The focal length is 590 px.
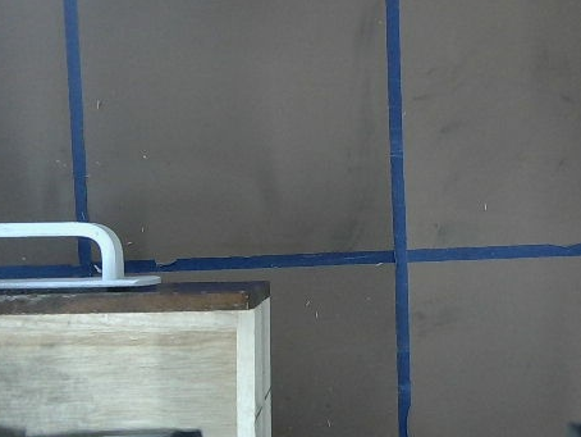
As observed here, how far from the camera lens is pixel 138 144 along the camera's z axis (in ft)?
1.520

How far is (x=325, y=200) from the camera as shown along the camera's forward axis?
1.490ft

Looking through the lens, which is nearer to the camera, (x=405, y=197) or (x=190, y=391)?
(x=190, y=391)

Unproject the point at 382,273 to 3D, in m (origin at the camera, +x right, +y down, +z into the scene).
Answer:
(0.071, 0.042, 0.454)

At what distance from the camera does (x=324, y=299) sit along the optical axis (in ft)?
1.508

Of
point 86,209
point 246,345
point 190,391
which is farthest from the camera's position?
point 86,209

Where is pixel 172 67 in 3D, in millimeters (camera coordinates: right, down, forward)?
(-89, -114, 457)

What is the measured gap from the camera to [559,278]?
443mm

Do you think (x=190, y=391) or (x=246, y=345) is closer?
(x=246, y=345)

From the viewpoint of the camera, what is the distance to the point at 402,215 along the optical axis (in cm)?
45.0

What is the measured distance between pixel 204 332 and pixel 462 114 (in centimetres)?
24.8

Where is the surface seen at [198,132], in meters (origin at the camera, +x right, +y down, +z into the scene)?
(-0.069, -0.065, 0.459)

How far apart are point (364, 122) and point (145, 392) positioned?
0.797 feet

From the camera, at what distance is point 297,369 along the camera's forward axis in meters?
0.465

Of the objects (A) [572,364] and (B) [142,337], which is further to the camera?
(A) [572,364]

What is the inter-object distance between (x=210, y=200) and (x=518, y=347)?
26.4 cm

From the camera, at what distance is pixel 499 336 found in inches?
17.71

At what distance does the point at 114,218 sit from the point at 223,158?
96 mm

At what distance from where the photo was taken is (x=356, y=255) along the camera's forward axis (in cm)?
45.5

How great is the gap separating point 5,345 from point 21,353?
10 millimetres

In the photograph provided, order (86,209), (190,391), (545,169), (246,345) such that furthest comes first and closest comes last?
(86,209) → (545,169) → (190,391) → (246,345)

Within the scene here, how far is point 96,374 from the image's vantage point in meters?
0.354

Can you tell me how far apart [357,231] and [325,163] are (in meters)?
0.057
